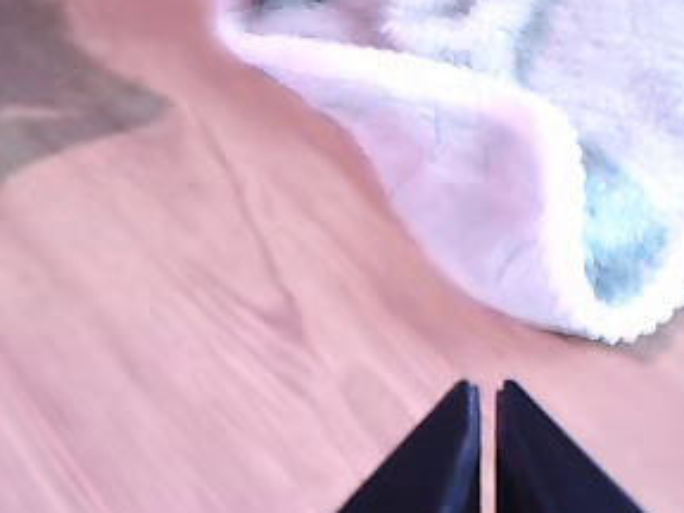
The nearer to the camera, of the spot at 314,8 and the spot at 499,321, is the spot at 499,321.
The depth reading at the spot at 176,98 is 35.5 centimeters.
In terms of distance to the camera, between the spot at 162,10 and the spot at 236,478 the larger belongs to the spot at 162,10.
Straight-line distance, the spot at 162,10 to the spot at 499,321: 17.4 centimeters.
